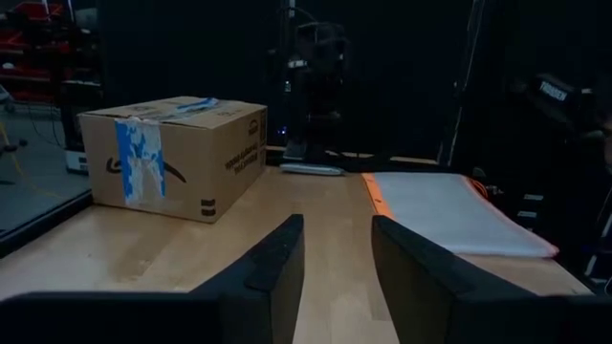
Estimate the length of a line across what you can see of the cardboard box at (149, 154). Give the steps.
Actual size ≈ 32.2 cm
Endpoints: (85, 149), (264, 165)
Size in pixels = √((264 - 85)² + (165 - 149)²) = 180 px
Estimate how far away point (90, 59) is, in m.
2.333
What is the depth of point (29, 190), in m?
2.274
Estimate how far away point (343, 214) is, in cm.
53.9
